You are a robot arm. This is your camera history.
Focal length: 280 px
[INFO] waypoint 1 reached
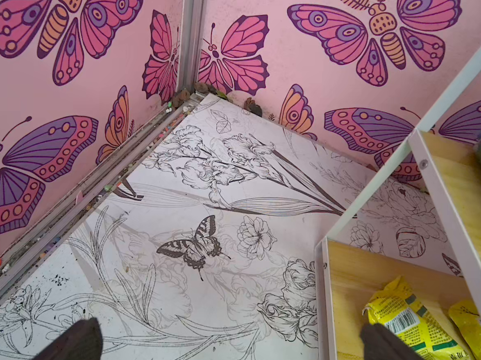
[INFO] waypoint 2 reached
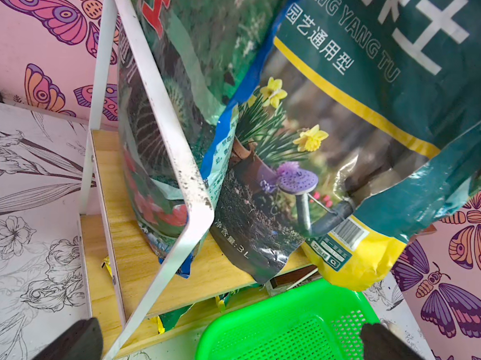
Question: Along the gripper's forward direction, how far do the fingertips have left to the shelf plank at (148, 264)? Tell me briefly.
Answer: Approximately 12.9 cm.

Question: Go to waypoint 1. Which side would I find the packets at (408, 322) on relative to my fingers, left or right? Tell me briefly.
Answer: Confirmed: right.

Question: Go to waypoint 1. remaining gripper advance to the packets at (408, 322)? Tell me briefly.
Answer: 12.0 cm or so.

